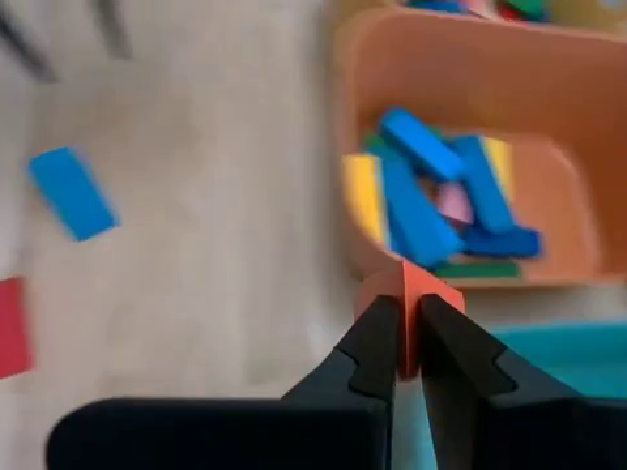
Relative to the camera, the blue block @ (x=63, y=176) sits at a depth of 30.1 centimetres.
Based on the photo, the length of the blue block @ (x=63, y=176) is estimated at 6.7 centimetres.
